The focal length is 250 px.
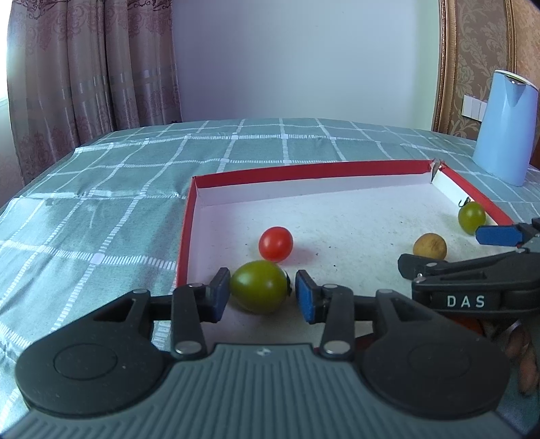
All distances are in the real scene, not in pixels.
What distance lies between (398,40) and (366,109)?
0.363m

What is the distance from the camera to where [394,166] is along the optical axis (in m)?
0.289

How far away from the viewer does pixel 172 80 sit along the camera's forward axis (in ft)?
3.620

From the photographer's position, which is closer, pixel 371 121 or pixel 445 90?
pixel 445 90

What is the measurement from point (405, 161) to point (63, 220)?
1.446 feet

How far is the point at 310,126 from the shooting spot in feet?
1.747

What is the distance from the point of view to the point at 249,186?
0.264 metres

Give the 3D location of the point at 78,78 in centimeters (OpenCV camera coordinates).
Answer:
(-63.8, -47.0, 56.2)

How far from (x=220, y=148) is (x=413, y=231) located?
12.58 inches

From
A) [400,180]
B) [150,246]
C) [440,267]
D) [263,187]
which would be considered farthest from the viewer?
[400,180]

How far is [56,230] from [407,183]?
44.6 centimetres

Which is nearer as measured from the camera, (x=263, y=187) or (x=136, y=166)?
(x=263, y=187)

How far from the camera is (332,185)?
0.922 ft

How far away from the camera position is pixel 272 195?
0.891 ft

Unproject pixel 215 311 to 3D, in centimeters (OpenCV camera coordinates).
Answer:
(-2.3, 3.9, 10.0)

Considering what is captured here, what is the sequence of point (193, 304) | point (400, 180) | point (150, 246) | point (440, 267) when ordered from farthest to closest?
point (400, 180), point (150, 246), point (440, 267), point (193, 304)

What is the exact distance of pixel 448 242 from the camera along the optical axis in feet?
0.691

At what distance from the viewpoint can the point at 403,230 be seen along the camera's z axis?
0.227 meters

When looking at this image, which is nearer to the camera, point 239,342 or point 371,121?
point 239,342

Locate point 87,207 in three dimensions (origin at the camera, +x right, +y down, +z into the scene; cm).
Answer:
(-23.2, -1.3, 26.1)

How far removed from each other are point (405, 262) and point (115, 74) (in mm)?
1081

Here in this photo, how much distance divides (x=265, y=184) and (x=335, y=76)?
3.075 ft

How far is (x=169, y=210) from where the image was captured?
25.6 centimetres
